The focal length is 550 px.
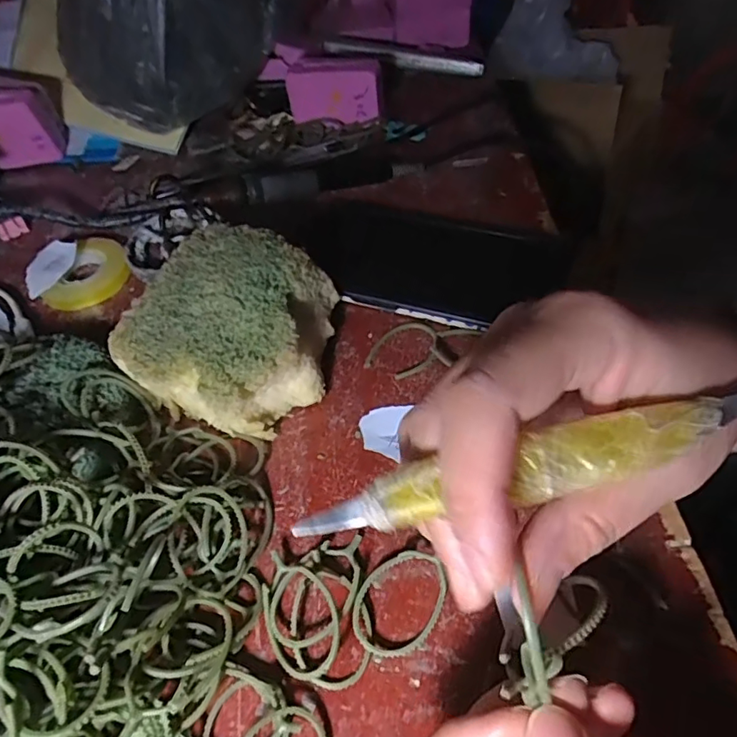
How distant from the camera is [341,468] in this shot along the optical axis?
0.878 feet

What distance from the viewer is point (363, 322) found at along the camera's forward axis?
322 mm

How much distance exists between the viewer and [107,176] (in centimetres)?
43.5

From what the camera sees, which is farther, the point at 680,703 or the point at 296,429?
the point at 296,429

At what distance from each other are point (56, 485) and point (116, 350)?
74mm

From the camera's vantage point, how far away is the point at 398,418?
11.03 inches

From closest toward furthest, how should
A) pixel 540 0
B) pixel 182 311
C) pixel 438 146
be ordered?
pixel 182 311 → pixel 438 146 → pixel 540 0

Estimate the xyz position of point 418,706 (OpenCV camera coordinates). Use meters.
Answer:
(0.019, 0.127, 0.205)

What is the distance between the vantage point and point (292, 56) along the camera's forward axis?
0.451m

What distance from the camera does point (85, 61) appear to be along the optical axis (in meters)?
0.395

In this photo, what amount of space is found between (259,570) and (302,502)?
0.036 m

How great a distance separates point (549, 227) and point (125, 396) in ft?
0.908

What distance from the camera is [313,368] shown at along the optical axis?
0.905 feet

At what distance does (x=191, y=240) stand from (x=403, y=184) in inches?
6.38

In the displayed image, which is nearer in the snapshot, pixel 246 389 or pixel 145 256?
pixel 246 389

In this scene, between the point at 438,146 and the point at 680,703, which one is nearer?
the point at 680,703

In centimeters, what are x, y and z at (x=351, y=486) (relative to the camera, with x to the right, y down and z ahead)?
(-0.8, 5.7, 26.2)

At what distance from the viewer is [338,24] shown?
0.553 metres

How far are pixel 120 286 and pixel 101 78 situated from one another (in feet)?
0.548

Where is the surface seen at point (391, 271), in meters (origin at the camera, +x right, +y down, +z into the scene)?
(0.016, -0.066, 0.369)

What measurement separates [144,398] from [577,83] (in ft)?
1.701

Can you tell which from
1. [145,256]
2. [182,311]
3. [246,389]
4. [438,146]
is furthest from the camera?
[438,146]

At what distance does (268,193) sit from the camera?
1.175 ft
